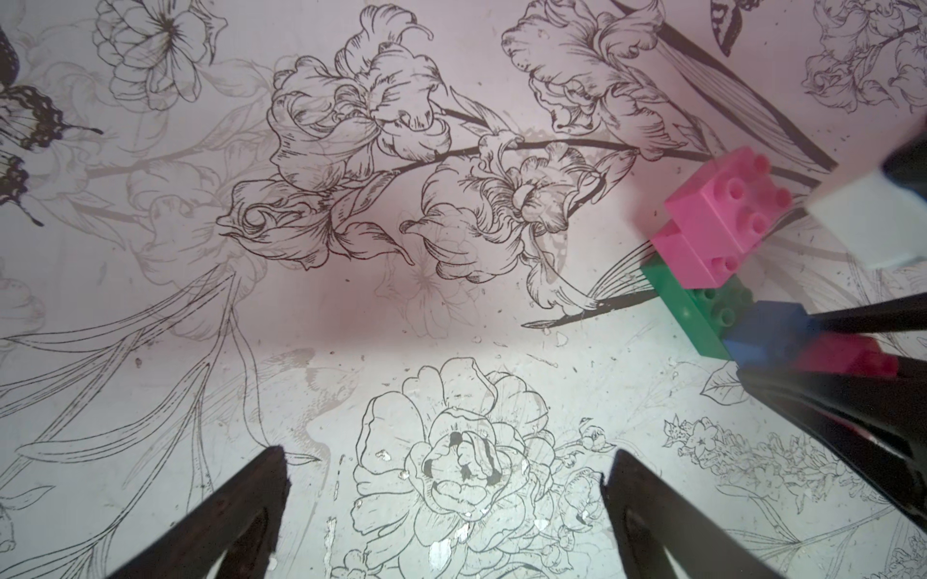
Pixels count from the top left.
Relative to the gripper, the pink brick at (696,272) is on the right.
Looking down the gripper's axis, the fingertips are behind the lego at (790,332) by 2.6 inches.
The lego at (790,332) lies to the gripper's right.
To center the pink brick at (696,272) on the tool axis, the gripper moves 4.5 inches right and 1.0 inches up.
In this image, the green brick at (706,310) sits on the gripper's right.
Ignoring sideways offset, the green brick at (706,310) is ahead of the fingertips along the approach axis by 3.3 inches.
